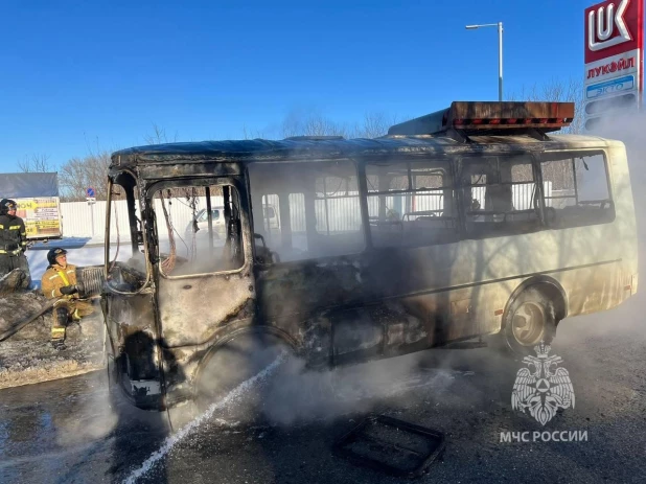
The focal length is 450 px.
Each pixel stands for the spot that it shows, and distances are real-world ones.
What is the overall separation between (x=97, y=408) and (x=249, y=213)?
9.22ft

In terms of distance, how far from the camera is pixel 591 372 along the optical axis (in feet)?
17.0

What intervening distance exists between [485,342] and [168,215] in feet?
13.4

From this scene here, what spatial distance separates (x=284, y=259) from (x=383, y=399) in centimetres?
181

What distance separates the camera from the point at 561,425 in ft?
13.2

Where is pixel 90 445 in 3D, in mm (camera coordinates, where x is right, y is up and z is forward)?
(-2094, -1835, 4086)

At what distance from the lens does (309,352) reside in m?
4.43

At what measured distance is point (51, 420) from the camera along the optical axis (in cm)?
464

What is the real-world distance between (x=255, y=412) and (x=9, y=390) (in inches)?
132

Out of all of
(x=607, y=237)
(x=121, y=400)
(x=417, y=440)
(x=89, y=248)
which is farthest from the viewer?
(x=89, y=248)

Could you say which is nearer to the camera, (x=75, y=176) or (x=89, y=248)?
(x=89, y=248)

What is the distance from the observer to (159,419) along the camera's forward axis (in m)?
4.45

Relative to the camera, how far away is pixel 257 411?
438 centimetres

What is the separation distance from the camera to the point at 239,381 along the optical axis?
420 cm

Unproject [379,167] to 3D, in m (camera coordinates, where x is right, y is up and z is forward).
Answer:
(0.63, 0.83, 5.05)

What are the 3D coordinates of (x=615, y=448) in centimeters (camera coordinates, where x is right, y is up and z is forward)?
(234, -166, 364)

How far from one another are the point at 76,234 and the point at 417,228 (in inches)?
1164

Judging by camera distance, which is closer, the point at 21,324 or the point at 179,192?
the point at 179,192

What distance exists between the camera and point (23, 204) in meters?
22.4

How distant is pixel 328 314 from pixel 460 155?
7.94ft

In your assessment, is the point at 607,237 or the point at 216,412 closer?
the point at 216,412

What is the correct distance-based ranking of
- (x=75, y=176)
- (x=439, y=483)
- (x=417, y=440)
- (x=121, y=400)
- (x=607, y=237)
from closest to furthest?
(x=439, y=483), (x=417, y=440), (x=121, y=400), (x=607, y=237), (x=75, y=176)

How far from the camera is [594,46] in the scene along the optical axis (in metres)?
12.1
